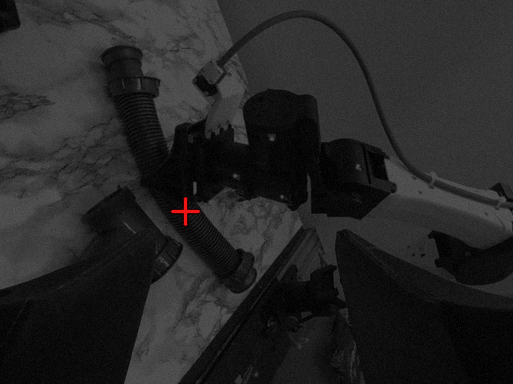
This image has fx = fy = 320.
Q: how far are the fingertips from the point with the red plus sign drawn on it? 30.8 cm.
